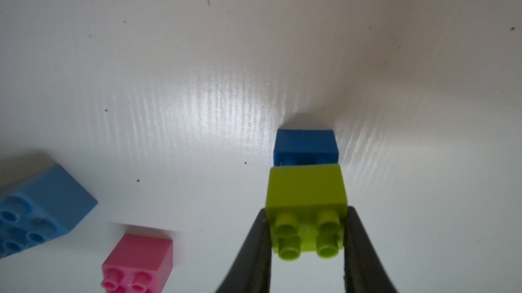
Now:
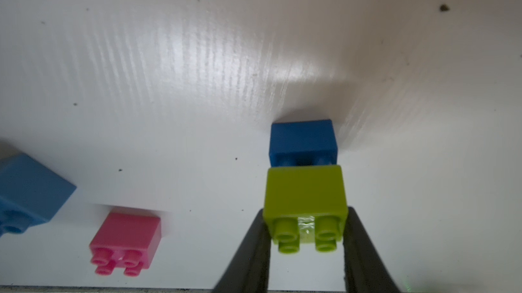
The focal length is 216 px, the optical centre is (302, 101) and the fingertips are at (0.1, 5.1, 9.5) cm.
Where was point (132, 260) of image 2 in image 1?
[141, 284]
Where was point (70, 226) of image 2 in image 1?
[86, 251]
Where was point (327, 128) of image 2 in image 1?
[329, 136]
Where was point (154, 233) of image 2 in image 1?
[165, 256]
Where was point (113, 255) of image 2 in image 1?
[123, 279]
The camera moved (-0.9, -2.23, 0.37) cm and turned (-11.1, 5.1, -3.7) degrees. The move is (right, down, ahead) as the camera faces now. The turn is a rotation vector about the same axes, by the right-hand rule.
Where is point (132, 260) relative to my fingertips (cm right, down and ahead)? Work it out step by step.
Match in image 1: (141, 284)
Lens distortion: small
Without the rotation = (141, 284) rotated by (11.1, -5.1, 3.7) degrees = (123, 221)
Shift in y = 221 - 260 = -39 px
Pixels from centre = 221 - 101 = 120 px
Depth = (focal length × move down - pixels from centre × move ahead) / shift = (216 × (-2.23) - 120 × 0.37) / (-39) = (-481.68 - 44.4) / (-39) = -526.08 / (-39) = 13.5 cm
Right of the camera ≈ -10.7 cm
Down from the camera ≈ 9.4 cm
From the fingertips = (right, down, depth) - fingertips = (-10.7, 9.4, 13.5) - (0.1, 5.1, 9.5) = (-10.8, 4.3, 4.0) cm
Would the fingertips close on that exact spot? no
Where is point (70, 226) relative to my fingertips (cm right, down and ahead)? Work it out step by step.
Match in image 1: (86, 251)
Lens distortion: small
Without the rotation = (86, 251) rotated by (11.1, -5.1, 3.7) degrees = (62, 192)
Shift in y = 192 - 226 = -34 px
Pixels from centre = 192 - 101 = 91 px
Depth = (focal length × move down - pixels from centre × move ahead) / shift = (216 × (-2.23) - 91 × 0.37) / (-34) = (-481.68 - 33.67) / (-34) = -515.35 / (-34) = 15.2 cm
Right of the camera ≈ -16.4 cm
Down from the camera ≈ 8.3 cm
From the fingertips = (right, down, depth) - fingertips = (-16.4, 8.3, 15.2) - (0.1, 5.1, 9.5) = (-16.5, 3.2, 5.7) cm
Would the fingertips close on that exact spot? no
